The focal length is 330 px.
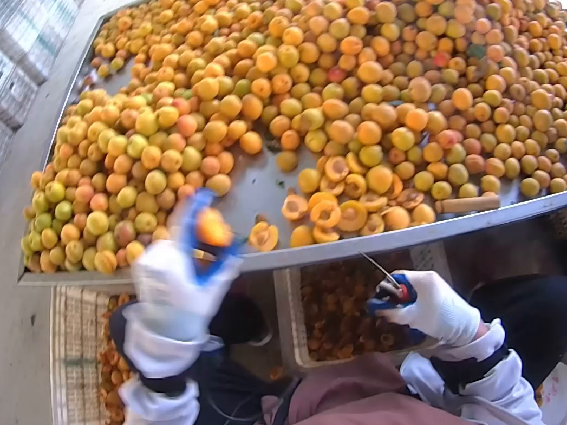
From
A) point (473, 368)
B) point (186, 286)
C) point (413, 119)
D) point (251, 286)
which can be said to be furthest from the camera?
point (251, 286)

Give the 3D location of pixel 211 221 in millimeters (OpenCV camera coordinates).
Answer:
(-70, 9, 321)

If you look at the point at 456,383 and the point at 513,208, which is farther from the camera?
the point at 513,208

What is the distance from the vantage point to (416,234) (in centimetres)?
48.3

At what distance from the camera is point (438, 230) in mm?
480

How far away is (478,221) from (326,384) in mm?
343

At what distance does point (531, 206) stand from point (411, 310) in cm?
29.7

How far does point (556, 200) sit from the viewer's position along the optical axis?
0.443 m

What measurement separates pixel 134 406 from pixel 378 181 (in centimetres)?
49.3

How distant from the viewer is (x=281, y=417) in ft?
1.433

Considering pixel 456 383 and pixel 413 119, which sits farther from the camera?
pixel 413 119

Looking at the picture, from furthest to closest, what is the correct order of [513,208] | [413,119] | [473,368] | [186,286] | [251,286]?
1. [251,286]
2. [413,119]
3. [513,208]
4. [473,368]
5. [186,286]

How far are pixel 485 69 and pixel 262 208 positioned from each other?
550mm

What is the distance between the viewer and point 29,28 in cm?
135.0

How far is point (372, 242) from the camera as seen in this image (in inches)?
19.60

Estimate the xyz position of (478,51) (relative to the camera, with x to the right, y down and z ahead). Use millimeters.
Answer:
(438, -349, 581)

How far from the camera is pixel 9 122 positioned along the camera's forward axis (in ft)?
4.806

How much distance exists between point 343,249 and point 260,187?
20.7cm

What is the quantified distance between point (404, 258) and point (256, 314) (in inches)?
17.19

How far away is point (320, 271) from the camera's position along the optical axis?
931 millimetres

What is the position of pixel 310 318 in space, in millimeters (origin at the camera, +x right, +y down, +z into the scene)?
(72, 284, 858)

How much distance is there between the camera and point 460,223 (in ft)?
1.546
